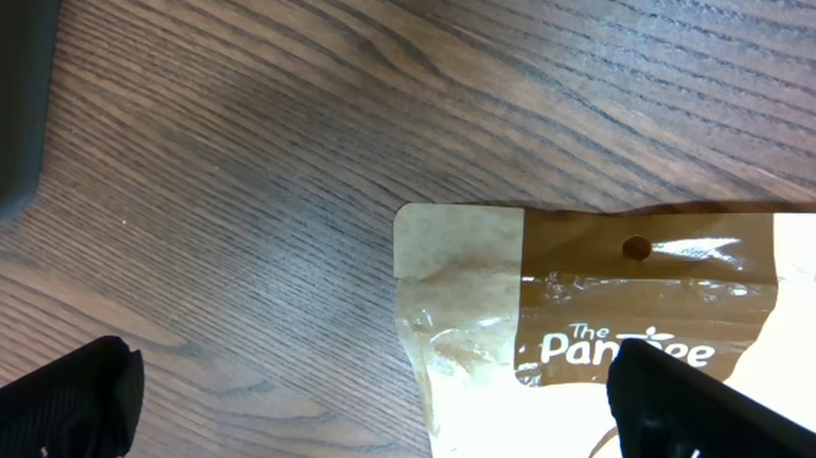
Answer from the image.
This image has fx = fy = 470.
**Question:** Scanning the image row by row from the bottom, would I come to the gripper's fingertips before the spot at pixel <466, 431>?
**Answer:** No.

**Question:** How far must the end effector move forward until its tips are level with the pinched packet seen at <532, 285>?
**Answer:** Approximately 5.3 cm.

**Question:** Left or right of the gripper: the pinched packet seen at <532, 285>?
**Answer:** Right.

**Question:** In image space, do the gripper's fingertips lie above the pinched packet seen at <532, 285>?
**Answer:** No.

